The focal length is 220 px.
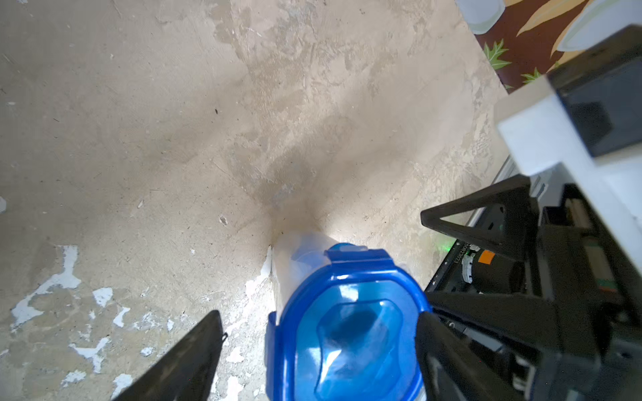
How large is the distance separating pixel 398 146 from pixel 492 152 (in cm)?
17.9

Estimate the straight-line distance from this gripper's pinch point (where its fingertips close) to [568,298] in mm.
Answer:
109

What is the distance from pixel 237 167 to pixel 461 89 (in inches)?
13.18

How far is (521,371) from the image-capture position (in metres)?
0.105

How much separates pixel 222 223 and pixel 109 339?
12.8 cm

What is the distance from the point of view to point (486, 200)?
0.173m

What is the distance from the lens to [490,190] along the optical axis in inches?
6.83

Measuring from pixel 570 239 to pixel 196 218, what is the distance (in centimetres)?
27.0

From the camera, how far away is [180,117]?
0.700 ft

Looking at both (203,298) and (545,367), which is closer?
(545,367)

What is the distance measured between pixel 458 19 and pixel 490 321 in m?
0.401

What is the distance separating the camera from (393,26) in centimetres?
29.5

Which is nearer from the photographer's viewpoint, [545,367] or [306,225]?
[545,367]

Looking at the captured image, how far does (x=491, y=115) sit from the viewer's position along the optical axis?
354 mm

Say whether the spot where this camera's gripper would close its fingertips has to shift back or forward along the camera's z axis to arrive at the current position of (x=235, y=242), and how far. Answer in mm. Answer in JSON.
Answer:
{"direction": "forward", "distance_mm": 133}

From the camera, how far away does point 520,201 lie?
0.531 feet

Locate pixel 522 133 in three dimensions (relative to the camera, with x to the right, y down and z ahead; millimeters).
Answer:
(81, -24, 90)

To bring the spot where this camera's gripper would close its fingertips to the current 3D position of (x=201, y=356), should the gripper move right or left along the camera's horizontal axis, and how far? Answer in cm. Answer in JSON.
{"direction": "left", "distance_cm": 4.1}

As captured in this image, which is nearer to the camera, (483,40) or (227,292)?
(227,292)

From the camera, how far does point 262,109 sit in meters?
0.239

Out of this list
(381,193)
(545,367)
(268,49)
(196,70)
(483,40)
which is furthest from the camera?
(483,40)

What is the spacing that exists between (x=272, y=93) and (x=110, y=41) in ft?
0.464

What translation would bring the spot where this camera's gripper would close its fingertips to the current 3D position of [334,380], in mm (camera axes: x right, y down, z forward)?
(7, 32, 13)

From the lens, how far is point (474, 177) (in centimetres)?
34.2

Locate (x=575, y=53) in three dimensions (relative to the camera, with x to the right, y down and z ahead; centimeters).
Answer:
(37.8, -20.0, 33.1)

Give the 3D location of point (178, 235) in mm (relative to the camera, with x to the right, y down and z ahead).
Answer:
(-132, 32, 212)

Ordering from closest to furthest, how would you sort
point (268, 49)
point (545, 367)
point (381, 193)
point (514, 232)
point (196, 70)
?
point (545, 367), point (514, 232), point (196, 70), point (268, 49), point (381, 193)
